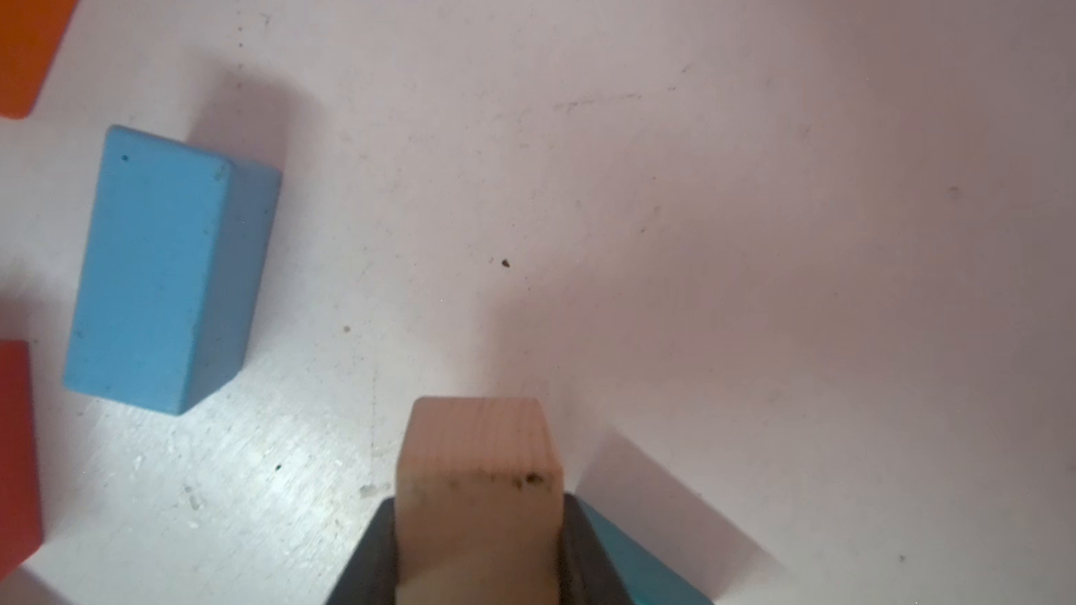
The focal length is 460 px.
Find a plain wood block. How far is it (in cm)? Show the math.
Pixel: (480, 477)
Endpoints: (396, 534), (559, 534)
Size in pixels = 559 - 396 = 163 px
True size ≈ 2.7 cm
Distance from the camera = focal length * true size / size in pixels = 460 * 2.7 / 163 = 7.6 cm
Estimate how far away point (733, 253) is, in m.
0.14
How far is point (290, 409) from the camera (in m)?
0.14
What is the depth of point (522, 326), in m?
0.14
